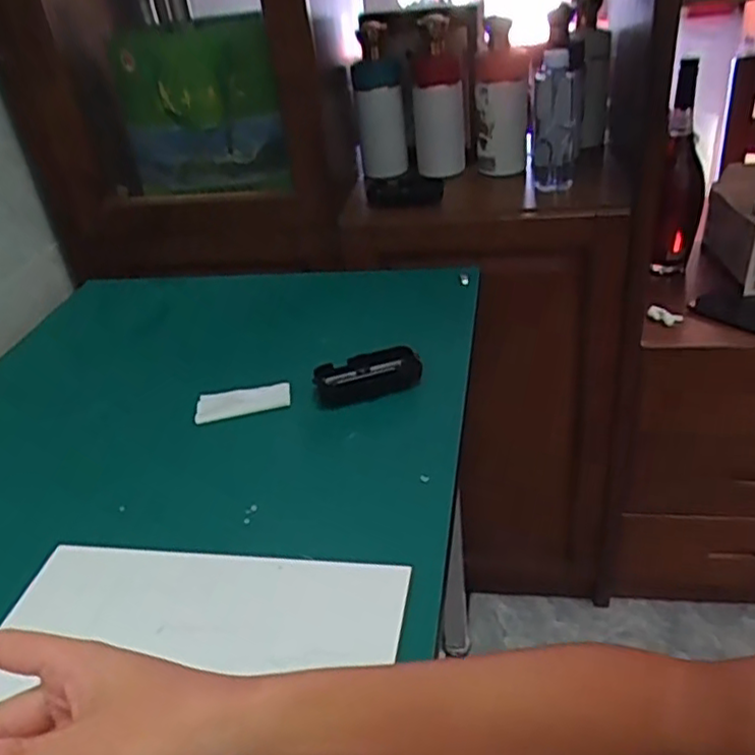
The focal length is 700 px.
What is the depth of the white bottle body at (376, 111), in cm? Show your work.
Opposite edges: (374, 59), (386, 179)
Real span ≈ 21.5 cm
Apparent span = sqrt((386 - 374)^2 + (179 - 59)^2) = 121 px
Distance = focal length * real span / apparent span = 700 * 21.5 / 121 = 124.4 cm
